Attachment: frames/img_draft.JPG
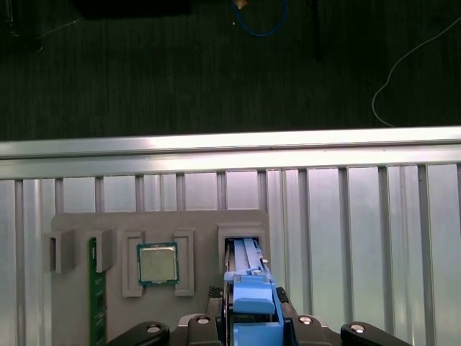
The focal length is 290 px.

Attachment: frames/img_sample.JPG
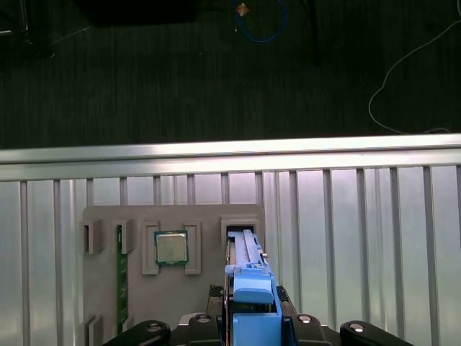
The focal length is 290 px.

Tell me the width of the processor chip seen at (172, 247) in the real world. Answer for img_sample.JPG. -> About 3.7 centimeters.
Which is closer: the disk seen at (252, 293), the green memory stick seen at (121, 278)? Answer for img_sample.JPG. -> I'd say the disk.
